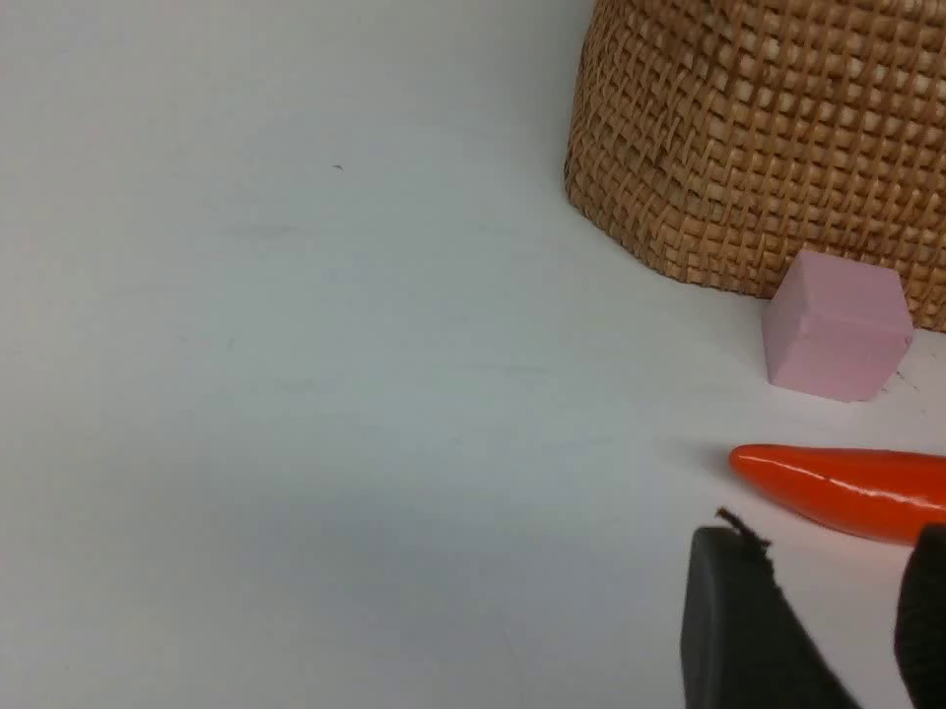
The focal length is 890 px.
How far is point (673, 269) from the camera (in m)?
0.336
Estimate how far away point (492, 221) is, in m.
0.349
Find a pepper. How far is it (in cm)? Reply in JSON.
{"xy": [875, 493], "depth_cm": 25.3}
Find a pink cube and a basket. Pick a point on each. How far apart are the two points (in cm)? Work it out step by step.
Pink cube: pixel (836, 316), depth ≈ 28.5 cm
Basket: pixel (875, 131), depth ≈ 28.8 cm
Difference in the image plane ≈ 6.1 cm
Depth difference = 28.8 − 28.5 = 0.3 cm
Straight-line distance = √(difference in the image plane² + depth difference²) = √(6.1² + 0.3²) = 6.1 cm
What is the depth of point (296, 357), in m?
0.275
